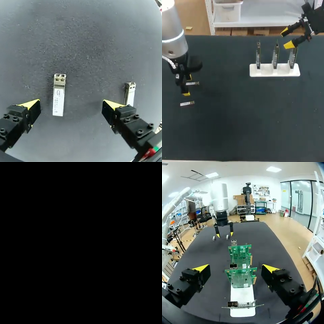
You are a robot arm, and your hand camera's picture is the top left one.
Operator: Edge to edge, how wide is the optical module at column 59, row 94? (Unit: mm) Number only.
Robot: 14
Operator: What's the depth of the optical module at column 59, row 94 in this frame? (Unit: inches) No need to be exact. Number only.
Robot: 4
